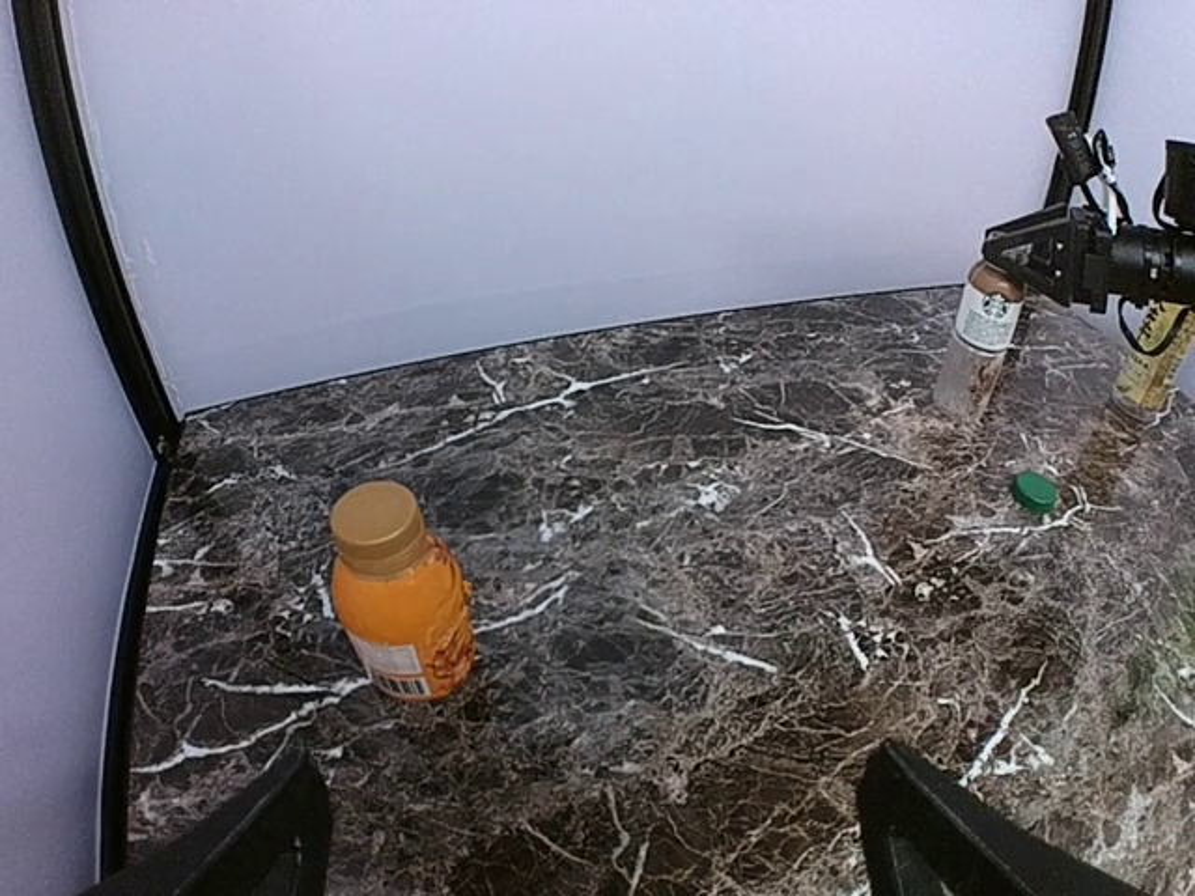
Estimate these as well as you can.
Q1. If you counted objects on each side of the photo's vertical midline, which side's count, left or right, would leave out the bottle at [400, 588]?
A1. right

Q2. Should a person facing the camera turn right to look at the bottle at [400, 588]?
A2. yes

